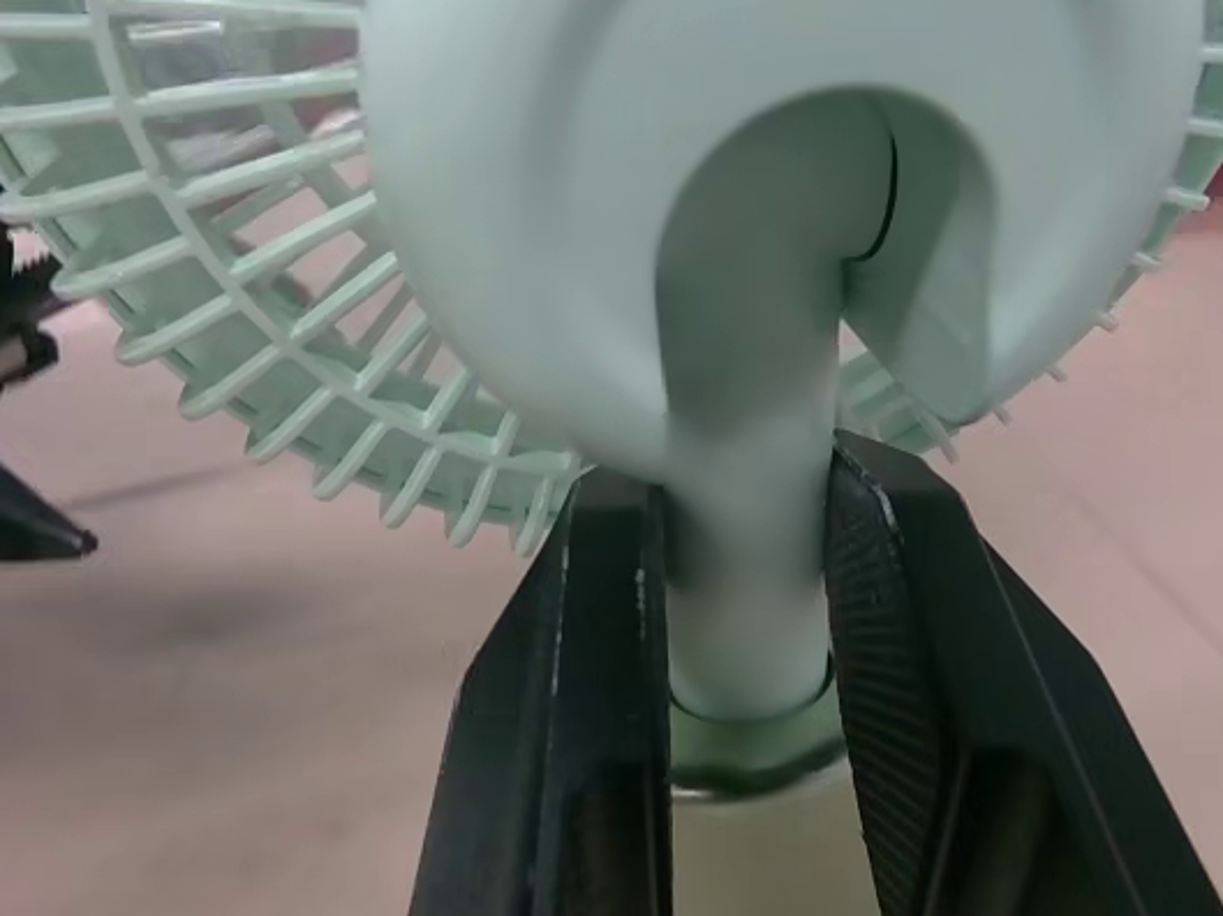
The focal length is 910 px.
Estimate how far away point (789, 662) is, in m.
0.095
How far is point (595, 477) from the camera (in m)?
0.073
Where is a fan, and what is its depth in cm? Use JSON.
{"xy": [990, 35], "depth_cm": 5.5}
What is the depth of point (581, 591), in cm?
6.4
